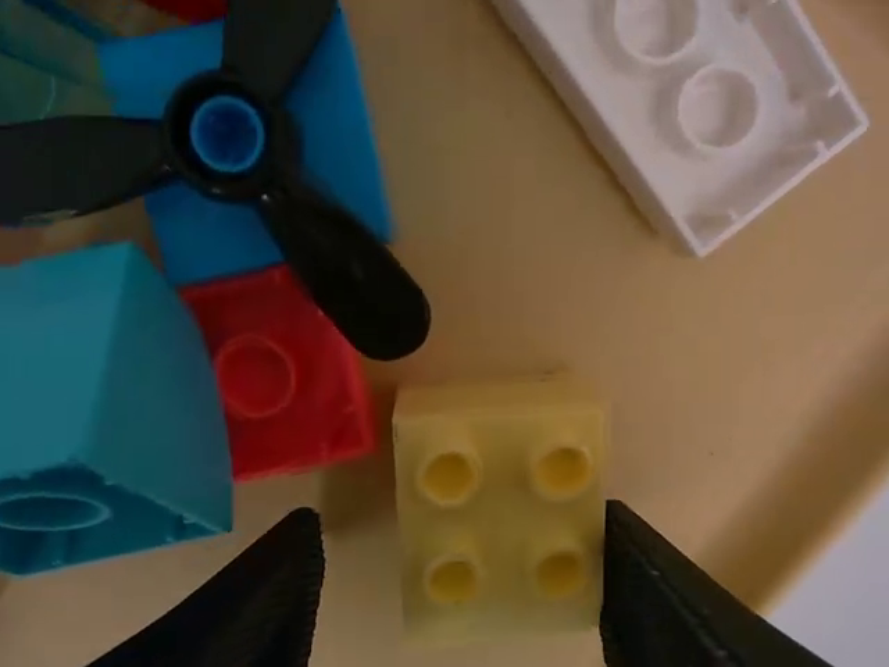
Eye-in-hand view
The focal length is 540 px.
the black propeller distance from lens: 2.8 inches
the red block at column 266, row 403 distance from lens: 3.4 inches
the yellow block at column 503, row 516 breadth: 1.3 inches
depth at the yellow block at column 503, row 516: 3.3 inches
